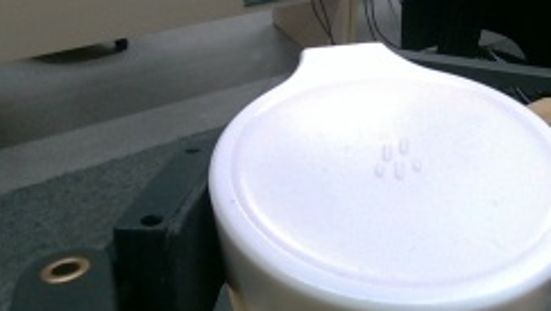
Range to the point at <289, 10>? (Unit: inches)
85.8 inches

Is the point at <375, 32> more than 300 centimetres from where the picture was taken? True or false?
False

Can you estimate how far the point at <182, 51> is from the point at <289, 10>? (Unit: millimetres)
498 millimetres

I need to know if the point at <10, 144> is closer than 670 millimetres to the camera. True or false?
False

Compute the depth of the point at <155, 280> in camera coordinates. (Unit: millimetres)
73 millimetres

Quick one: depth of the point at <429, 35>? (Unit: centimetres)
157.1 centimetres

